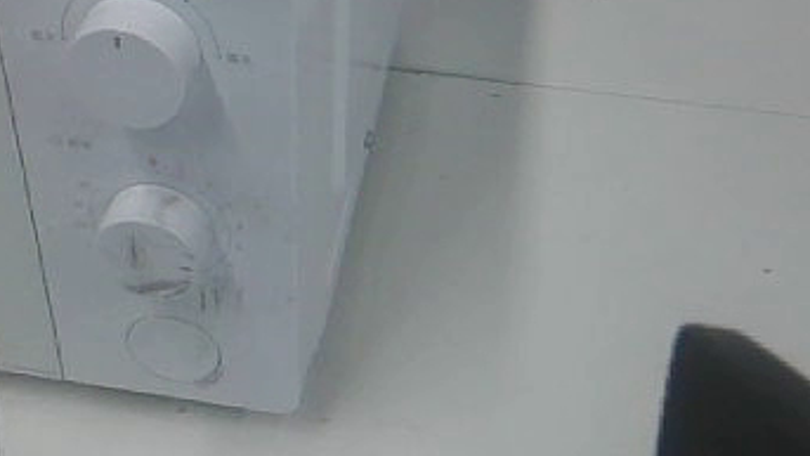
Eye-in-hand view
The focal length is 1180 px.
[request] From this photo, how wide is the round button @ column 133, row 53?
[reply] 3.4 cm
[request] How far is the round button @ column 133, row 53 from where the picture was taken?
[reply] 32.7 cm
